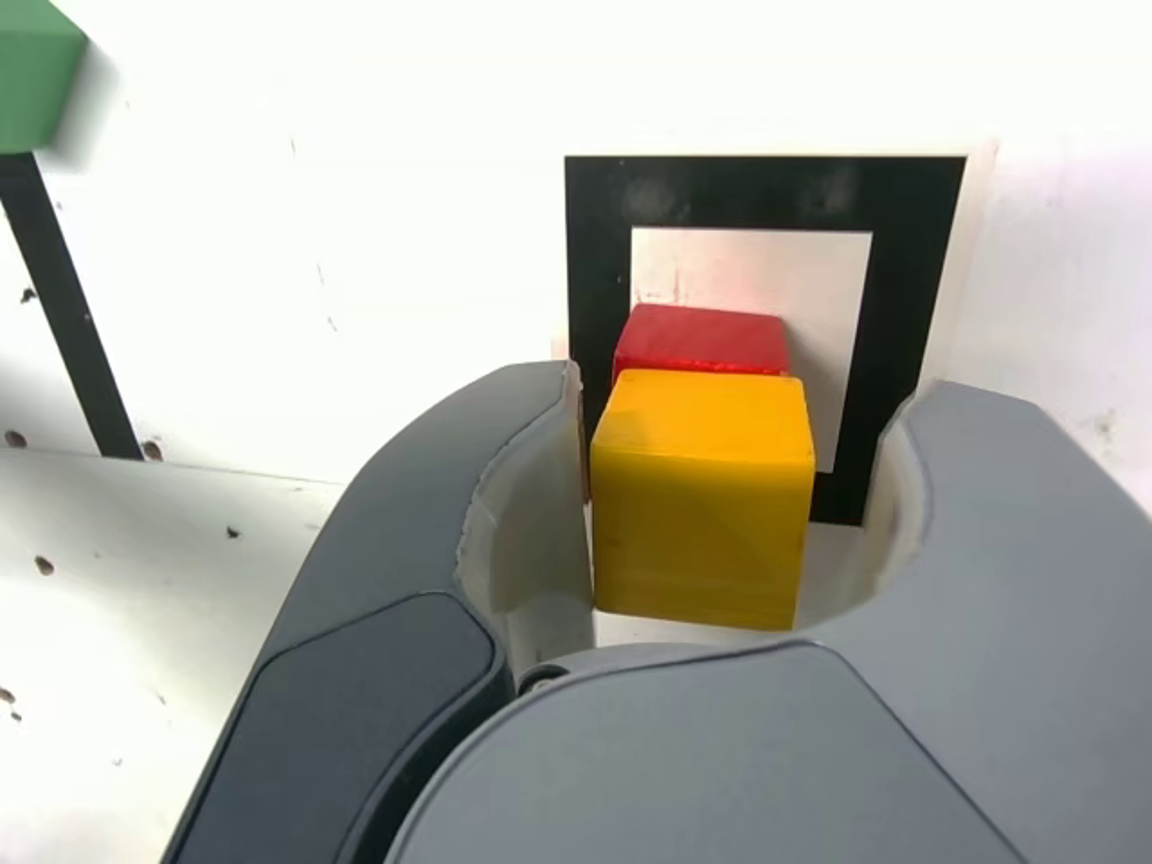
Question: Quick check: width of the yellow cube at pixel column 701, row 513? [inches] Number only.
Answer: 1.5

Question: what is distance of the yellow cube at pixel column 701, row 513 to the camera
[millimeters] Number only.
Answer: 124

